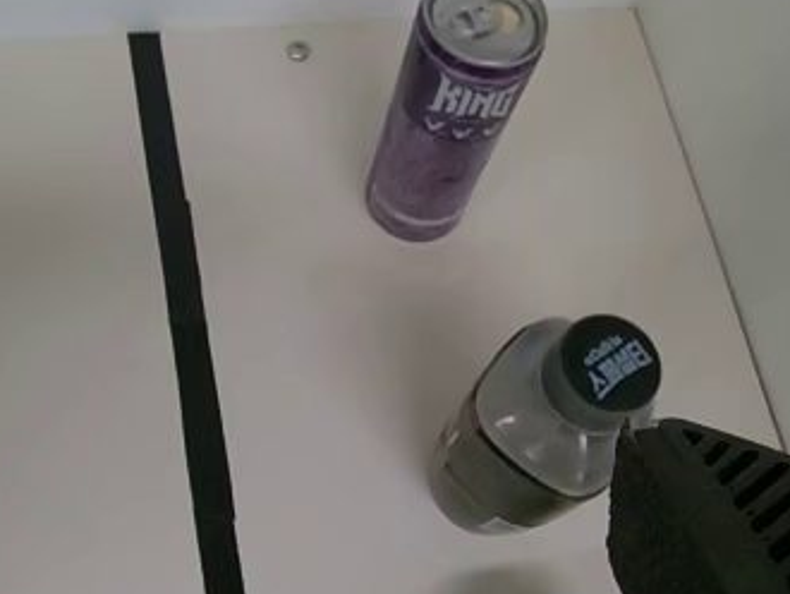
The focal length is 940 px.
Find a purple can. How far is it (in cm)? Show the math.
Pixel: (453, 104)
Edges: (398, 76), (503, 129)
Size in the image = √((503 − 398)² + (129 − 76)²) = 118 px
Physical size ≈ 5.3 cm
Depth = focal length × physical size ÷ size in the image = 940 × 5.3 ÷ 118 = 42.2 cm
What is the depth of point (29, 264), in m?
0.489
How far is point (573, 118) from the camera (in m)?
0.572
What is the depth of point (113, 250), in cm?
49.9
